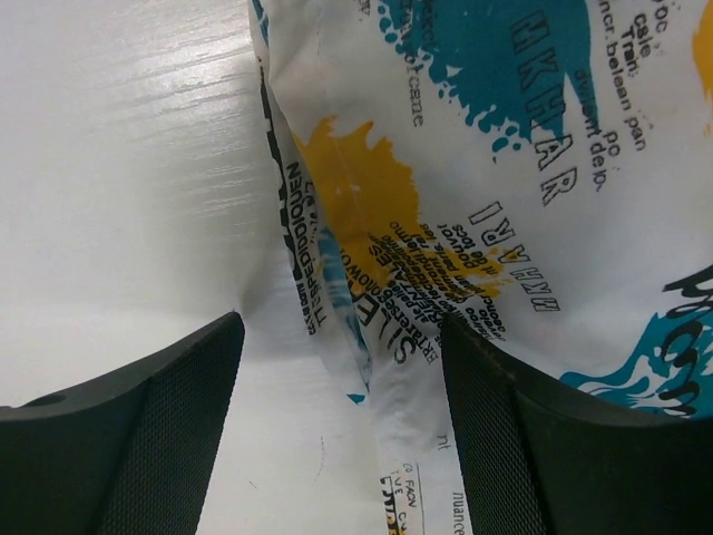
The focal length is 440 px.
**Question:** i need the depth for pixel x=84, y=86
(Unit: centimeters) Round it. Reply in plain English.
**Answer:** The depth is 12 cm.

**Question:** Let me know the depth of pixel x=461, y=446. (Unit: centimeters) Round it. Reply in plain English.
**Answer:** About 12 cm from the camera.

**Question:** Give me the range from the camera to pixel x=411, y=21. (Unit: centimeters) Round it. Reply in plain English.
**Answer:** Roughly 10 cm.

**Question:** How far back from the lens is pixel x=193, y=237? (Unit: centimeters) Round it. Reply in plain English.
**Answer:** The camera is 14 cm from pixel x=193, y=237.

**Question:** Depth reading at pixel x=550, y=165? (Unit: centimeters) Round it. Reply in plain English.
**Answer:** Pixel x=550, y=165 sits about 11 cm away.

**Question:** Pixel x=129, y=264 — depth? (Unit: centimeters) Round it. Reply in plain English.
**Answer:** Close to 15 cm.

**Question:** How far does the camera sit from pixel x=172, y=216? (Unit: centimeters) Round it. Reply in plain English.
**Answer:** It's about 14 cm away.

